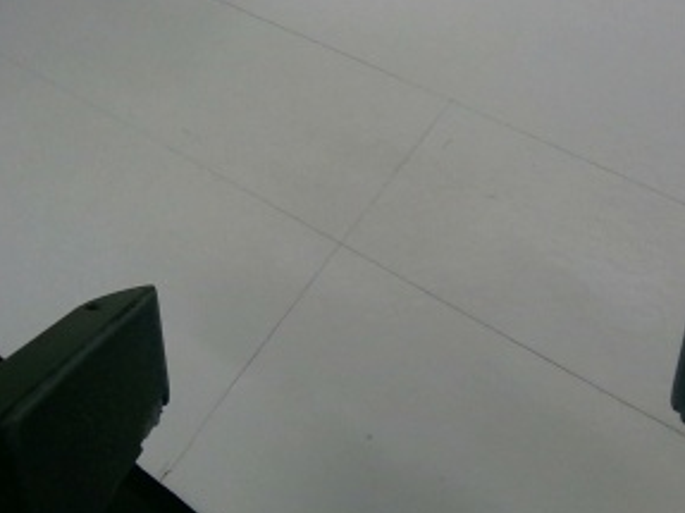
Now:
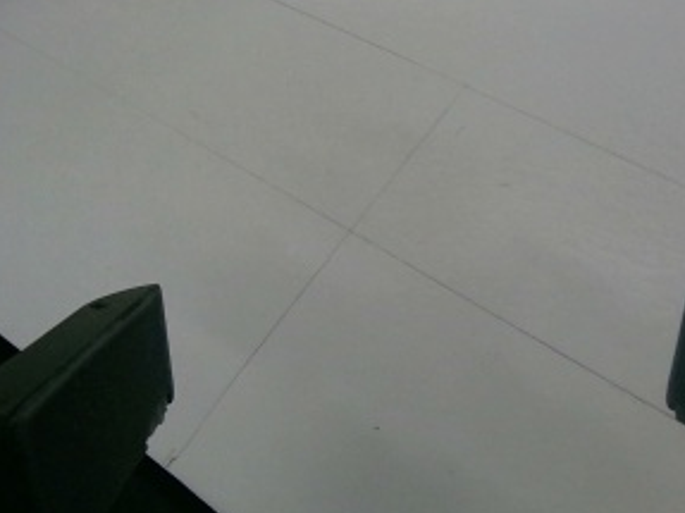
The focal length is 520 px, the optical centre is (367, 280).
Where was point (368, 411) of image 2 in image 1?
[361, 421]
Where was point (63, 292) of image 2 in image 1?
[55, 307]
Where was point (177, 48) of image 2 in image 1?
[169, 66]
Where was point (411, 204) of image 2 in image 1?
[401, 215]
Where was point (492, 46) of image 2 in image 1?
[478, 62]
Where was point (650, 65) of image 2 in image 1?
[631, 79]
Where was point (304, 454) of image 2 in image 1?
[297, 465]
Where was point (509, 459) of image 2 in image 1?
[501, 466]
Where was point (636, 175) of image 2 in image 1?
[619, 185]
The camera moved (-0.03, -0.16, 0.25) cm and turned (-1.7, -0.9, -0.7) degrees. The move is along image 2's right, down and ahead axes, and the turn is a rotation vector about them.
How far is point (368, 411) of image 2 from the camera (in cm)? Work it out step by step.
In image 1: (361, 421)
Lens distortion: small
Corrected for the turn = (361, 421) rotated by (1.7, 0.9, 0.7) degrees = (368, 405)
Parallax in y = 405 - 411 = -6 px, too small to triangulate
Depth ≈ 18.3 cm
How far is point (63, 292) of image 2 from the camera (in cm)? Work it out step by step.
In image 1: (55, 307)
Lens distortion: small
Corrected for the turn = (55, 307) rotated by (1.7, 0.9, 0.7) degrees = (66, 288)
Parallax in y = 288 - 292 = -4 px, too small to triangulate
Depth ≈ 20.5 cm
